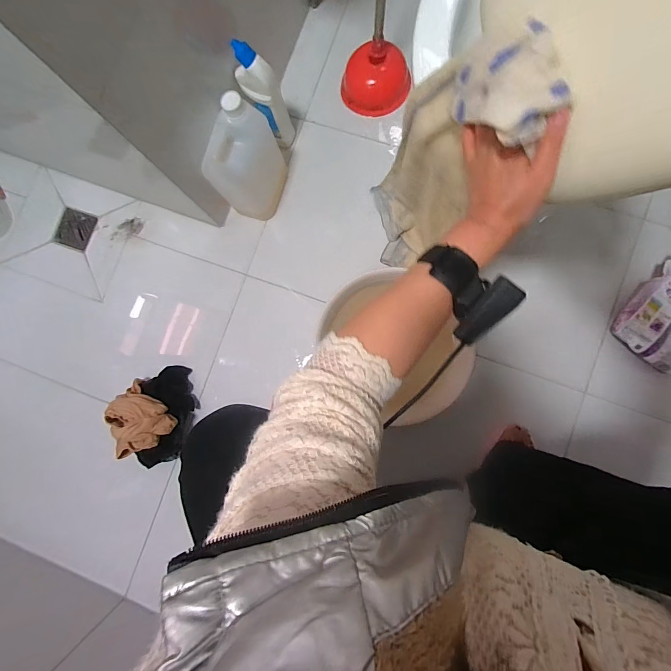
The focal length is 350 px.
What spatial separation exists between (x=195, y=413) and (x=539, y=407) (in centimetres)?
76.9

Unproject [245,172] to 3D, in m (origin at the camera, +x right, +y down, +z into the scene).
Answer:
(-0.181, -0.327, 0.702)

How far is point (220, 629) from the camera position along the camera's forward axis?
0.439ft

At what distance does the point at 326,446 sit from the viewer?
0.24m

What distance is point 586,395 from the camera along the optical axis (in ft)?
2.47

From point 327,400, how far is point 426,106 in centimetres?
37.5

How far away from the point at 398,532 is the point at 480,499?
0.64m

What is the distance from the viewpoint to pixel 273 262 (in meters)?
0.89

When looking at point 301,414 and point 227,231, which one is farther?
point 227,231

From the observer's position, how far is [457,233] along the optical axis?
32.9cm

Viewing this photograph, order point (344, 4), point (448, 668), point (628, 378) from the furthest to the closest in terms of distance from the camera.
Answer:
point (344, 4) → point (628, 378) → point (448, 668)

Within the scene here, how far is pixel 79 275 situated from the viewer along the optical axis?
3.152ft

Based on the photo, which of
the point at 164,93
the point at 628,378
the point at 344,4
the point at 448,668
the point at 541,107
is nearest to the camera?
the point at 448,668

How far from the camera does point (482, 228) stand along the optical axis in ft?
1.05

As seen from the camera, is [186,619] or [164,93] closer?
[186,619]

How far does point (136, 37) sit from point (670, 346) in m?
1.09

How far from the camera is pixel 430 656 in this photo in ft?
0.41

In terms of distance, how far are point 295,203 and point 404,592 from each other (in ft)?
2.81

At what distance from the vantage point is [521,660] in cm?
17.7

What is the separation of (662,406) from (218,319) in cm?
98.2

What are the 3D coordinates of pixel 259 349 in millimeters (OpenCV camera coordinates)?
(-184, 34, 850)

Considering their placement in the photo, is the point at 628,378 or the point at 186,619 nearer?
the point at 186,619

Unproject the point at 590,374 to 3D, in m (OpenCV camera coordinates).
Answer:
(0.555, 0.086, 0.760)
